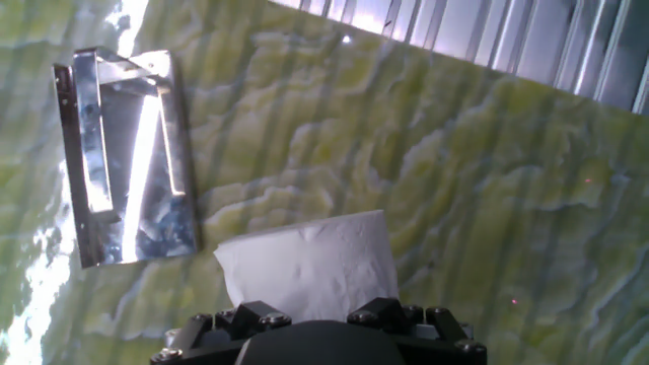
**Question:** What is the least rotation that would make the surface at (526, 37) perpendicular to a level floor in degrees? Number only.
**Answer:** 89

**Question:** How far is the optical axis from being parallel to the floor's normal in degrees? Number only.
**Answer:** 1

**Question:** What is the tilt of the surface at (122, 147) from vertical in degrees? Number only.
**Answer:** 88

